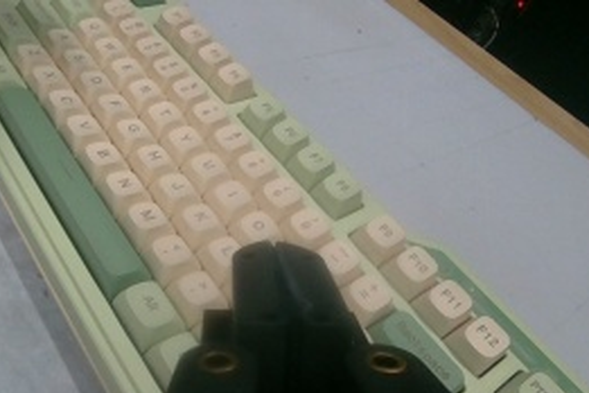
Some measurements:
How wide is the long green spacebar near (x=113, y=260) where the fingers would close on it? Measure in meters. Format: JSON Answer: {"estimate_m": 0.017}
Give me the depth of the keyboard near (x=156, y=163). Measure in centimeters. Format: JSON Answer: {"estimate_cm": 20.9}
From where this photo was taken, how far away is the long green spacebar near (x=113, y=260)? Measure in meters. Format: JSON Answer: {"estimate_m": 0.177}
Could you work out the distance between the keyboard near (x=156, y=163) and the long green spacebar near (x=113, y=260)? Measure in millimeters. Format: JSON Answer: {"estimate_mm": 54}
